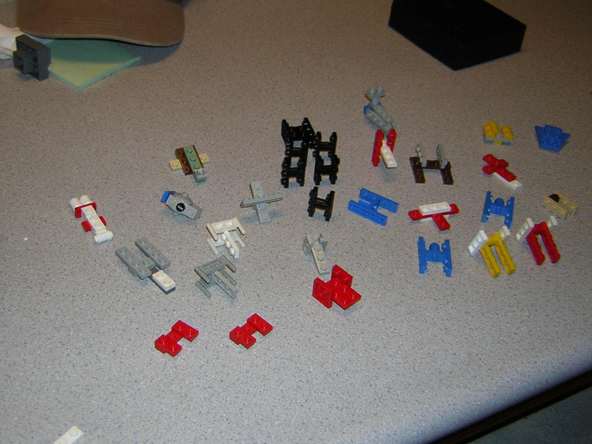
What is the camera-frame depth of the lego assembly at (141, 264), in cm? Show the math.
Opposite edges: (123, 246), (169, 292)
True span parallel to the image plane ≈ 4.6 cm
Span in pixels = √((169 − 123)² + (292 − 246)²) = 65 px
Focal length ≈ 800 px
Distance = focal length × true span / span in pixels = 800 × 4.6 / 65 = 56.6 cm
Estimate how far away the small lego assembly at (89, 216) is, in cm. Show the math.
Opposite edges: (76, 197), (101, 242)
True span parallel to the image plane ≈ 3.8 cm
Span in pixels = √((101 − 76)² + (242 − 197)²) = 51 px
Distance = focal length × true span / span in pixels = 800 × 3.8 / 51 = 59.6 cm
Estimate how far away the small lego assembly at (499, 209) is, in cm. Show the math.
Opposite edges: (489, 191), (482, 222)
True span parallel to the image plane ≈ 2.6 cm
Span in pixels = √((489 − 482)² + (222 − 191)²) = 32 px
Distance = focal length × true span / span in pixels = 800 × 2.6 / 32 = 65.0 cm
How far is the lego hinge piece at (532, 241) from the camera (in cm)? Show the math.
Opposite edges: (553, 215), (553, 263)
True span parallel to the image plane ≈ 3.6 cm
Span in pixels = 263 − 215 = 48 px
Distance = focal length × true span / span in pixels = 800 × 3.6 / 48 = 60.0 cm
